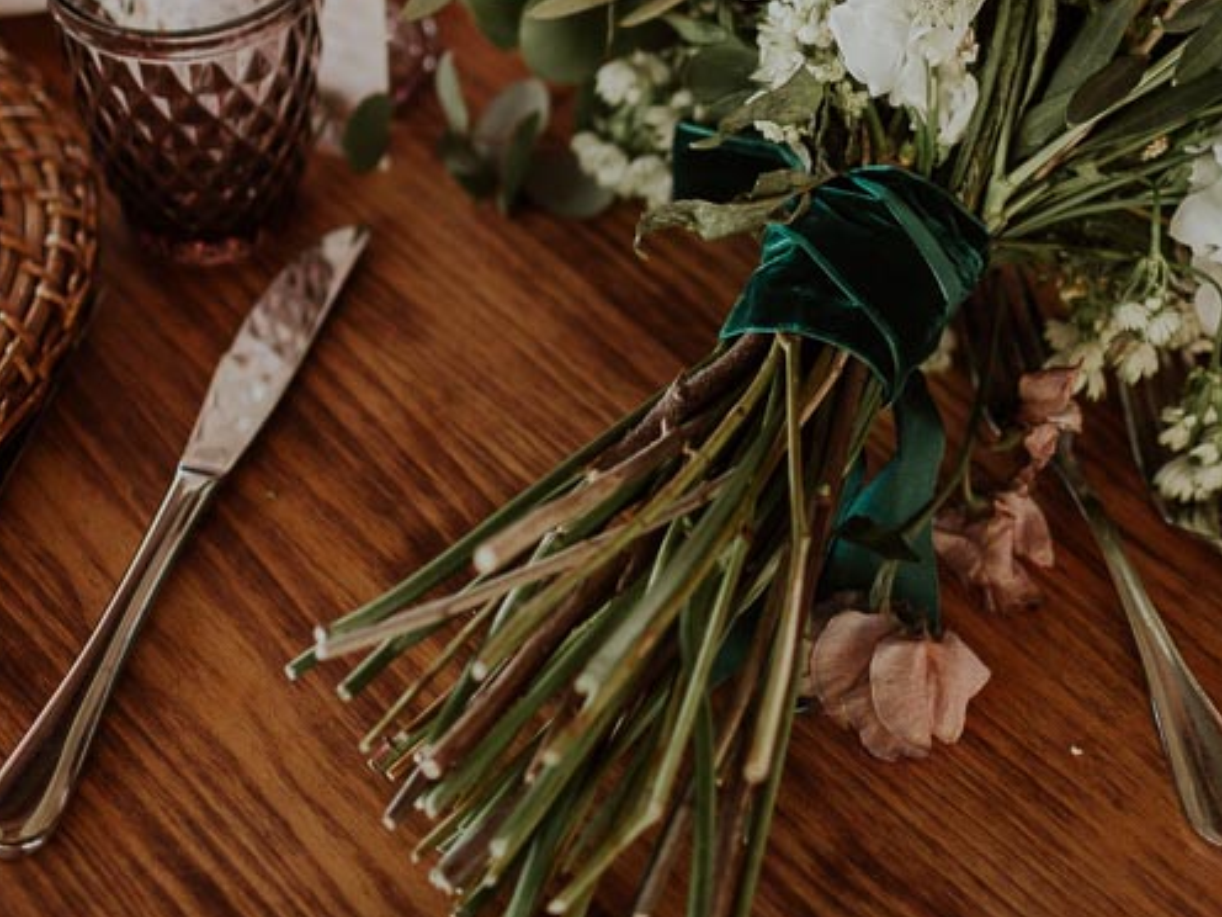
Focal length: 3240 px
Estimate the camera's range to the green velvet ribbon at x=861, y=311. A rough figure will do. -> About 88 centimetres
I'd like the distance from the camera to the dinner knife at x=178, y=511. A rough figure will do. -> About 94 centimetres
